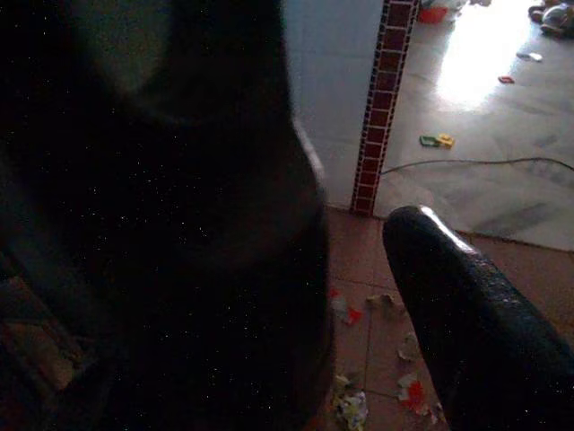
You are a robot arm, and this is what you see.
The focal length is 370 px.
Prompt: Depth ordering question: the surface at (381, 125) in front of the surface at (391, 191) relative to the camera? Write 1 for yes and 0 for no.
Response: 1

Prompt: Depth ordering question: the surface at (382, 407) in front of the surface at (352, 131) relative to the camera? Write 1 for yes and 0 for no.
Response: 1

Prompt: Depth ordering question: the surface at (369, 389) in front of the surface at (32, 277) relative to the camera? Write 1 for yes and 0 for no.
Response: 0

Prompt: How far back from the lens is the surface at (477, 326)?
Response: 2.5 inches from the camera.

Prompt: Estimate the true distance between the surface at (369, 389) and the surface at (477, 326).
Response: My estimate is 32.1 inches.

Prompt: How far apart, point to point, are the surface at (391, 191) and the surface at (352, 131)?
Response: 13.2 inches

